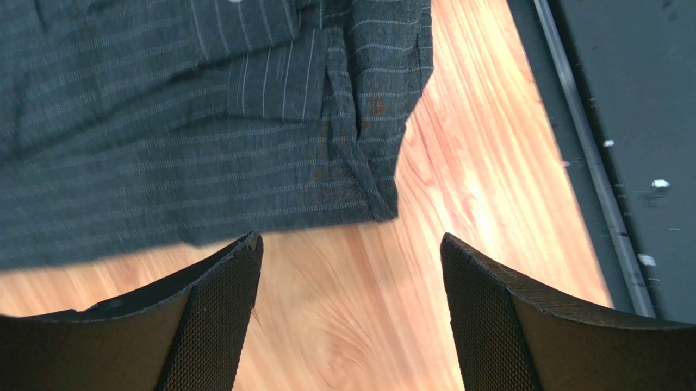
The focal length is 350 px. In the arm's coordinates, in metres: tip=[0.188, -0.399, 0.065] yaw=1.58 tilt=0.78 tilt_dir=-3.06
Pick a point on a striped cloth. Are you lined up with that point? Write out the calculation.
Striped cloth: at (204, 114)
Going straight down, the gripper lands at: (358, 222)
Gap right in the image ≈ -0.084 m
Gap up in the image ≈ 0.060 m
Image right, in the arm's axes = (cos(yaw), sin(yaw)) = (cos(1.58), sin(1.58)) = (-0.009, 1.000)
Image up, in the arm's axes = (-sin(yaw), cos(yaw)) = (-1.000, -0.009)
Move = gap right · image right + gap up · image up = -0.084 · (-0.009, 1.000) + 0.060 · (-1.000, -0.009) = (-0.059, -0.085) m
Goal = tip + move = (0.188, -0.399) + (-0.059, -0.085) = (0.129, -0.484) m
Length of the move = √((-0.059)² + (-0.085)²) = 0.103 m
Lined up (within 0.02 m)? 0.103 ≥ 0.02, so no
